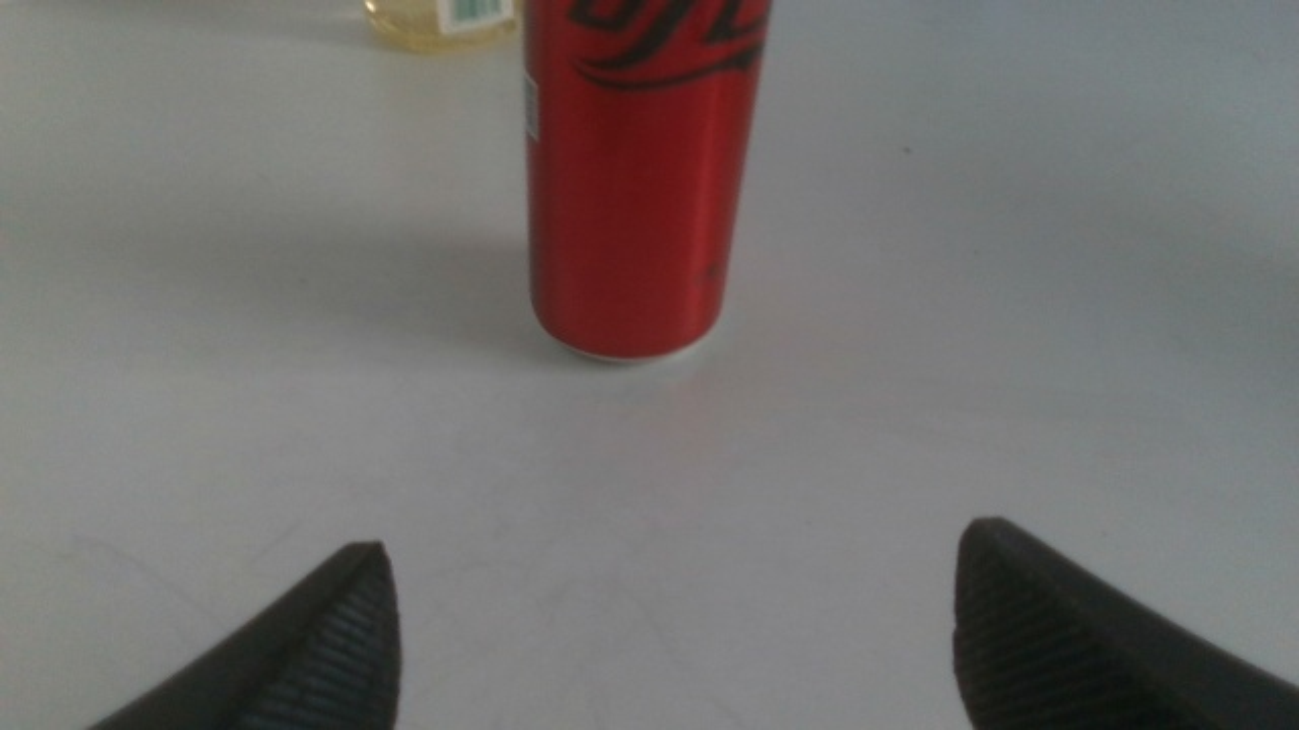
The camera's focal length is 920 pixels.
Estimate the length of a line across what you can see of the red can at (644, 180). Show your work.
Actual size ≈ 5.4 cm
Edge pixels: (530, 180), (739, 180)
Apparent size = 739 − 530 = 209 px
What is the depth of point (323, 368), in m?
0.26
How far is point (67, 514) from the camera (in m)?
0.22
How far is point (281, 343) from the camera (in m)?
0.27
